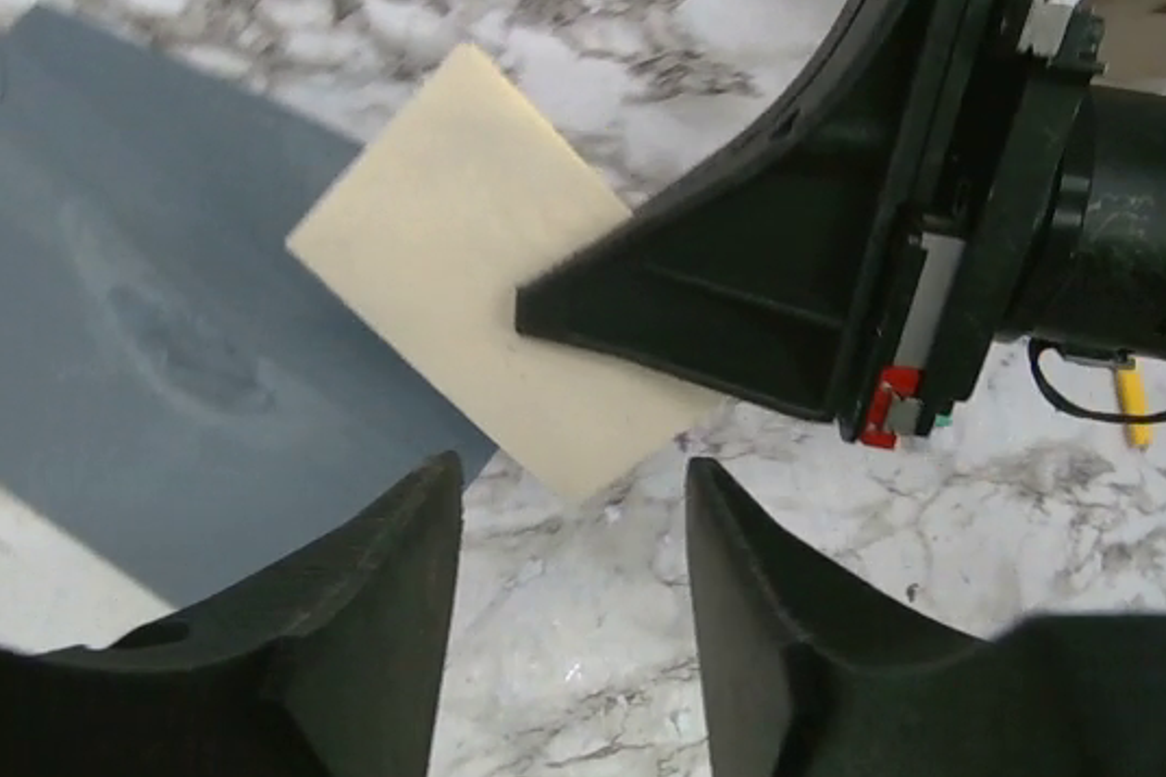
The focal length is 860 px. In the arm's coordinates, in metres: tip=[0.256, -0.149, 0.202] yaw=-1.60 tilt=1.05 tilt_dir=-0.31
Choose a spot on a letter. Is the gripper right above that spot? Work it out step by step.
Letter: pixel (464, 249)
Where the gripper would land: (371, 468)
Error right in the picture ≈ -0.003 m
Error up in the picture ≈ 0.055 m
Picture right, in the arm's axes = (cos(yaw), sin(yaw)) = (cos(-1.60), sin(-1.60)) = (-0.029, -1.000)
Picture up, in the arm's axes = (-sin(yaw), cos(yaw)) = (1.000, -0.029)
Move = error right × picture right + error up × picture up = -0.003 × (-0.029, -1.000) + 0.055 × (1.000, -0.029) = (0.055, 0.001) m
Target = tip + move = (0.256, -0.149) + (0.055, 0.001) = (0.311, -0.148) m
Distance to move = √(0.055² + 0.001²) = 0.055 m
Lined up (within 0.02 m)? 0.055 ≥ 0.02, so no
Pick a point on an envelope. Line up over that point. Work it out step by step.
Envelope: pixel (118, 344)
Where the gripper would land: (371, 468)
Error right in the picture ≈ -0.086 m
Error up in the picture ≈ 0.041 m
Picture right, in the arm's axes = (cos(yaw), sin(yaw)) = (cos(-1.60), sin(-1.60)) = (-0.029, -1.000)
Picture up, in the arm's axes = (-sin(yaw), cos(yaw)) = (1.000, -0.029)
Move = error right × picture right + error up × picture up = -0.086 × (-0.029, -1.000) + 0.041 × (1.000, -0.029) = (0.043, 0.085) m
Target = tip + move = (0.256, -0.149) + (0.043, 0.085) = (0.299, -0.064) m
Distance to move = √(0.043² + 0.085²) = 0.095 m
Lined up already (within 0.02 m)? 0.095 ≥ 0.02, so no
